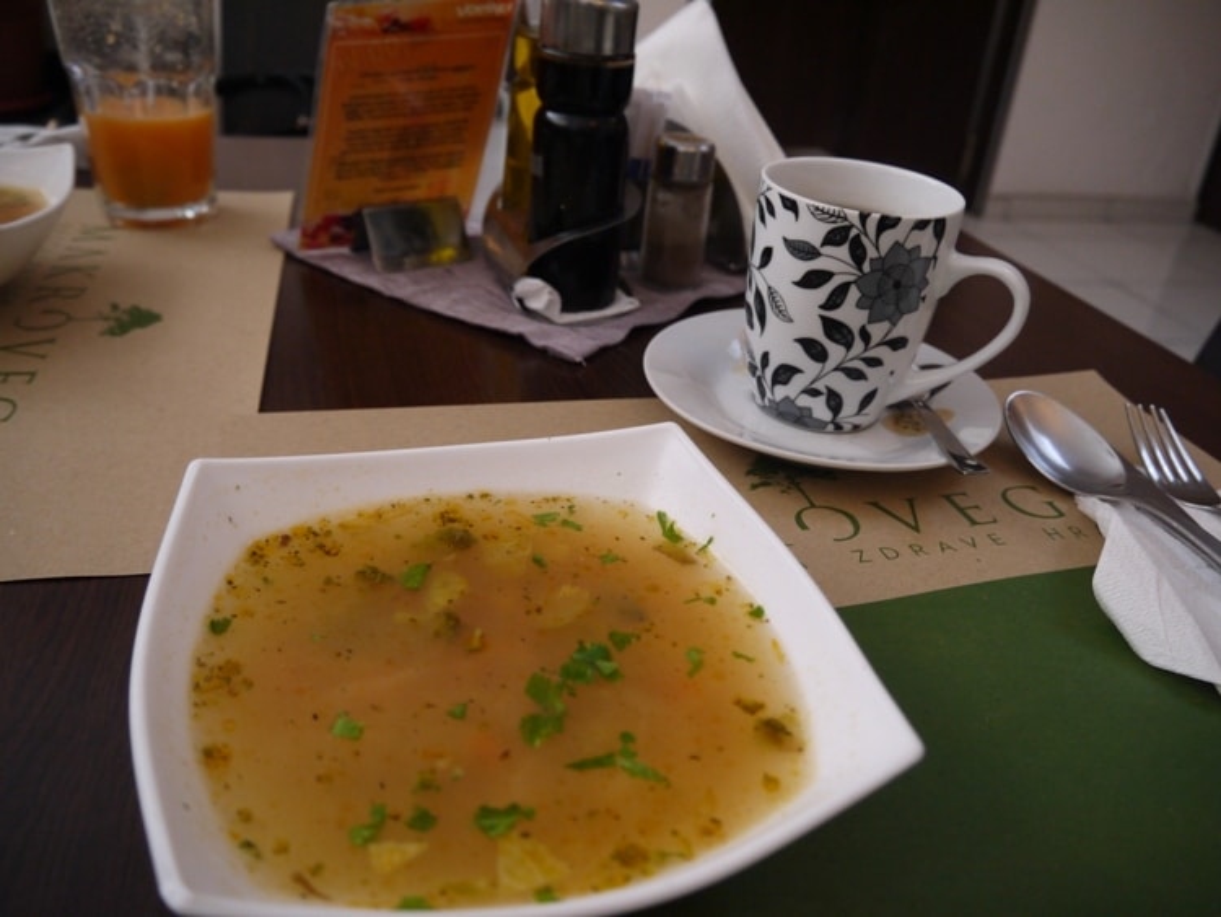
Of the black and white floral teacup and the grey cloth napkin at (498,308), which has the smaller depth? -> the black and white floral teacup
Of the white saucer and the glass pepper shaker at (678,210), which has the smaller depth? -> the white saucer
Of point (803,287) and point (456,779), which has the smaller depth? -> point (456,779)
How far is point (1171,647) from me, looking through this camera (inches)? -> 18.2 inches
What distance is point (1199,675) from the camera at (inches)? -> 17.9 inches
Next, the distance between the black and white floral teacup at (855,290) and the glass pepper shaker at (678,210). Use inches. -> 7.0 inches
